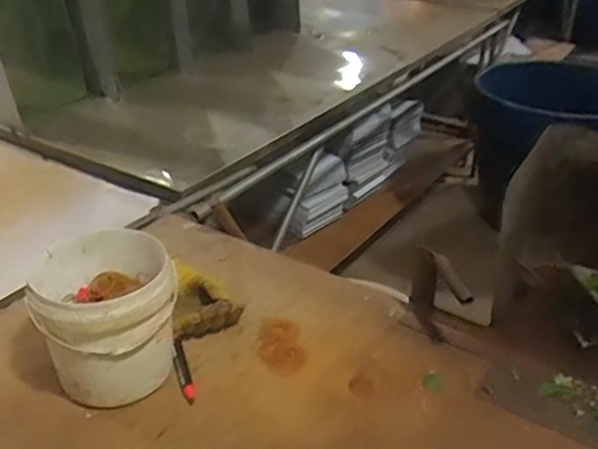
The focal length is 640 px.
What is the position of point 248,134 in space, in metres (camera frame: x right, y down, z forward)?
(-0.131, -0.234, 1.660)

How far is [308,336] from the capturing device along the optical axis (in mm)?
913

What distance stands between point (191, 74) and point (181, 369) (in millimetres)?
1140

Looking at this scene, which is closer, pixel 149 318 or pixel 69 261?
pixel 149 318

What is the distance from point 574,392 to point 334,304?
34.9 centimetres

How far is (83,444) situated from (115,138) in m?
0.936

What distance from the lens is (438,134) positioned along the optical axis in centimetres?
257.9

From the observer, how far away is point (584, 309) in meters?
0.814

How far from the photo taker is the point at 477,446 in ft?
2.476

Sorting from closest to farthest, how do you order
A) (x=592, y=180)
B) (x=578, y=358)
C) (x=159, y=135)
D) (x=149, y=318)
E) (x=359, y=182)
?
(x=149, y=318)
(x=578, y=358)
(x=592, y=180)
(x=159, y=135)
(x=359, y=182)

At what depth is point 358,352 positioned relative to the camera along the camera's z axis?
890mm

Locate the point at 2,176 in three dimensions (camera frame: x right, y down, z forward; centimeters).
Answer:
(-61.7, -10.0, 134.3)

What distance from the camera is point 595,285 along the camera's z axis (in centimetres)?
144.5

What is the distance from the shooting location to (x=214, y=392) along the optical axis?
0.832 m

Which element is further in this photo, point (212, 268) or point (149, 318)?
point (212, 268)

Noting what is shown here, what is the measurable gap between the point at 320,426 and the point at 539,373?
1.075 ft

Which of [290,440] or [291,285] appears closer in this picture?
[290,440]

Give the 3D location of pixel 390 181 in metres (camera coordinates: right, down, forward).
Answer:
(0.322, -0.153, 2.250)

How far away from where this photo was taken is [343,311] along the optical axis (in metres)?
0.953

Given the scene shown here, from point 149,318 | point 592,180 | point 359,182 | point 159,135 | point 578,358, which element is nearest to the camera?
point 149,318

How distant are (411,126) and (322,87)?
2.864ft

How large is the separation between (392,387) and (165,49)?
4.225 ft

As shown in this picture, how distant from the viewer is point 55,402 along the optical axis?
0.813 metres
